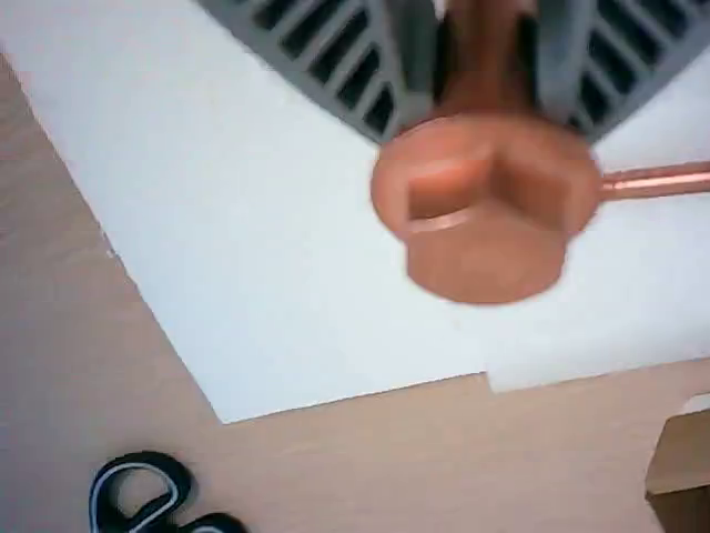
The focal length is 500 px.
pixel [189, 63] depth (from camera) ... 8.5 in
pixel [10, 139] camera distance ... 9.9 in
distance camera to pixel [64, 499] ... 10.0 in
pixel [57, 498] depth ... 10.0 in
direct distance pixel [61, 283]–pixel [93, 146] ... 3.2 in
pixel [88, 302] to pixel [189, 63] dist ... 5.6 in
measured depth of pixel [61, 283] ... 10.8 in
